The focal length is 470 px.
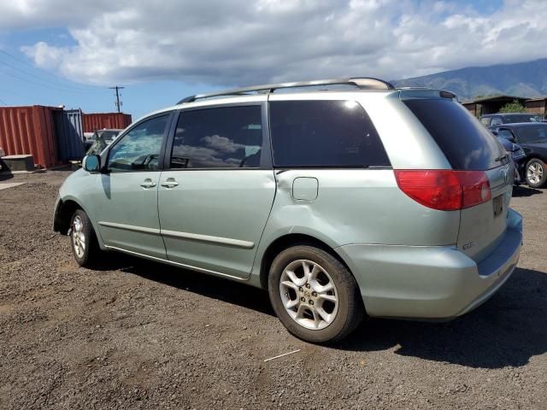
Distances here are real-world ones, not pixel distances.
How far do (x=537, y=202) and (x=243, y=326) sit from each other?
25.4 feet

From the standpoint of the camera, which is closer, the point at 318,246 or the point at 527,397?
the point at 527,397

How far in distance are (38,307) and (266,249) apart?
7.42ft

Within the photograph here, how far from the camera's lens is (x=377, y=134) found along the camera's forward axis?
301cm

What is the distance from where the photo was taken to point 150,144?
14.5 ft

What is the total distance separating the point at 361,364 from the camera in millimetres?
3111

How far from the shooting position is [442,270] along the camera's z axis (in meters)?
2.77

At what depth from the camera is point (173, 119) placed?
4.27m

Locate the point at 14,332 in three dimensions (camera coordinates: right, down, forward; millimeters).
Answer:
(-2021, 999, 3684)

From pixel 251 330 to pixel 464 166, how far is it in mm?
1962

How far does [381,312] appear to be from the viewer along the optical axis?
9.96 ft

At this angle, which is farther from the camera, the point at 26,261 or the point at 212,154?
the point at 26,261

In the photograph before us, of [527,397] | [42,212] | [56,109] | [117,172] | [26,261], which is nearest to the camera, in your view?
[527,397]

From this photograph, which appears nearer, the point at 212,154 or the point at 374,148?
the point at 374,148

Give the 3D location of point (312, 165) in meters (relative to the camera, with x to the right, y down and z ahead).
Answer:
(0.27, -0.27, 3.23)

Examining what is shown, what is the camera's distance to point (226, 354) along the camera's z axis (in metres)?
3.29

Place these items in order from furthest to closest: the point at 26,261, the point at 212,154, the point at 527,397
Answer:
the point at 26,261 → the point at 212,154 → the point at 527,397

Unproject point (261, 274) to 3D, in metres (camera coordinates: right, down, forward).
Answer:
(-0.09, 0.53, 3.59)

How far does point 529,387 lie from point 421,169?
1427 mm

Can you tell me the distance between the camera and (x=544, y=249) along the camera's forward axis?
5.59m

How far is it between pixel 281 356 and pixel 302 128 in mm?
1599

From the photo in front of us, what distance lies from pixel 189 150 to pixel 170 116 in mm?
473

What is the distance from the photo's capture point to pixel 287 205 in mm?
3285
